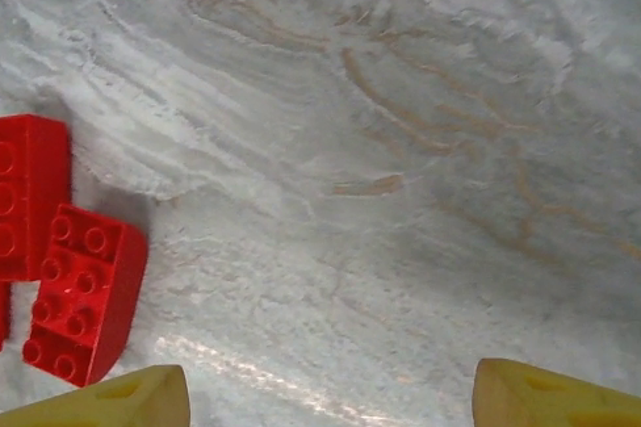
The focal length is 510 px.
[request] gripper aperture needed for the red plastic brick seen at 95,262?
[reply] 35 millimeters
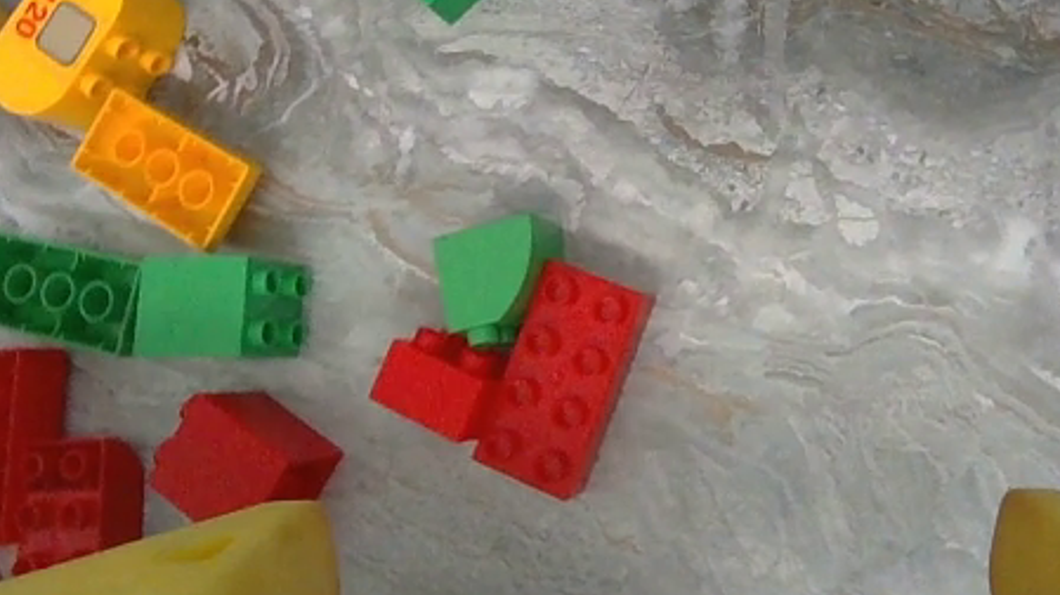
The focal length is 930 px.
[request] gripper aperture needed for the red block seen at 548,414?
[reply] 34 millimeters
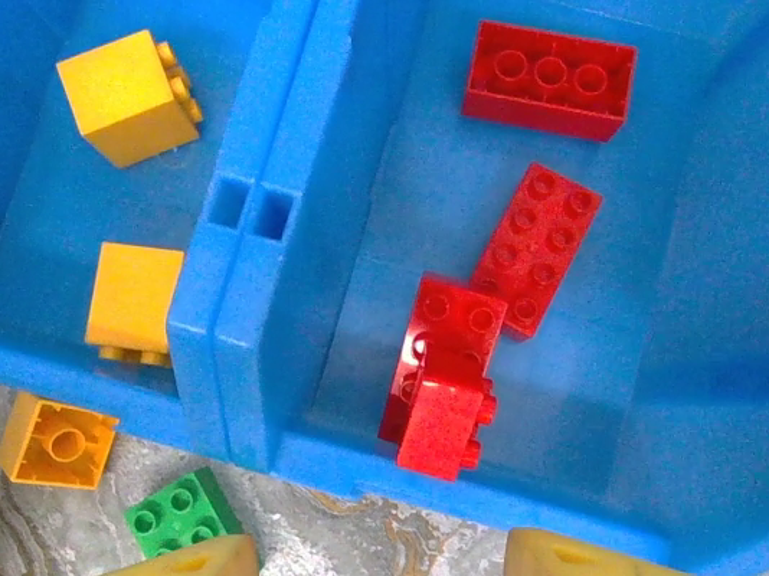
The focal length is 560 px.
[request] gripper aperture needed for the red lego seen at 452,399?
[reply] 24 millimeters
